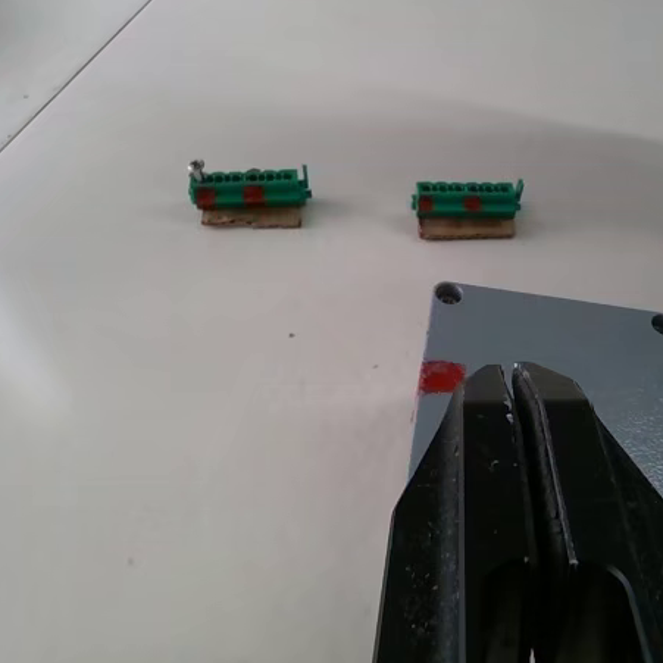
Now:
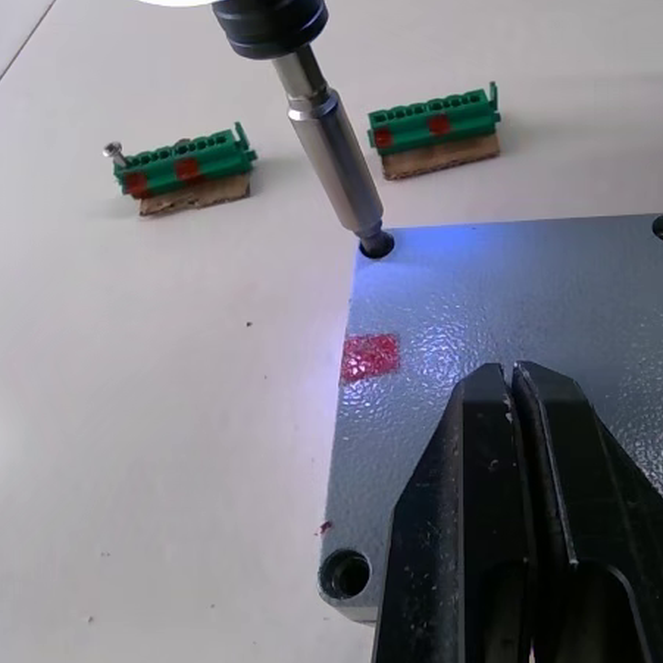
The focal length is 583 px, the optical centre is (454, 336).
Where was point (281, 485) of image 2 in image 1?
[310, 473]
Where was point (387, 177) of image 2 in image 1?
[421, 236]
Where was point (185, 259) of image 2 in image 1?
[239, 270]
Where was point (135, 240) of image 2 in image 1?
[195, 244]
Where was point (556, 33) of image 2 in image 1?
[568, 148]
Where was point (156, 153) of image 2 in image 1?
[229, 175]
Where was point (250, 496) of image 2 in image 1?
[283, 477]
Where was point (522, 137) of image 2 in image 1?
[533, 226]
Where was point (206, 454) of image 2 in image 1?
[246, 437]
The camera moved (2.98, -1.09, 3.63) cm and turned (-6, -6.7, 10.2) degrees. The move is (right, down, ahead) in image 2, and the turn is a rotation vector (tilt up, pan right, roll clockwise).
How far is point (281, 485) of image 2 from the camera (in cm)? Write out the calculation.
Same point in image 1: (310, 473)
Lens distortion: small
Without the rotation = (310, 473) rotated by (6, 6.7, -10.2) degrees = (402, 424)
Parallax in x = 402 - 281 = 121 px
Pixels from centre = 402 - 454 = -52 px
Depth = (focal length * move right - pixels from centre * move ahead) / parallax = (583 * 2.98 - (-52) * 3.63) / 121 = (1737.34 - (-188.76)) / 121 = 1926.1 / 121 = 15.9 cm
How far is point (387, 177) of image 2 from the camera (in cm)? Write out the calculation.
Same point in image 1: (421, 236)
Lens distortion: small
Without the rotation = (421, 236) rotated by (6, 6.7, -10.2) degrees = (466, 174)
Parallax in x = 466 - 387 = 79 px
Pixels from centre = 466 - 454 = 12 px
Depth = (focal length * move right - pixels from centre * move ahead) / parallax = (583 * 2.98 - 12 * 3.63) / 79 = (1737.34 - 43.56) / 79 = 1693.78 / 79 = 21.4 cm
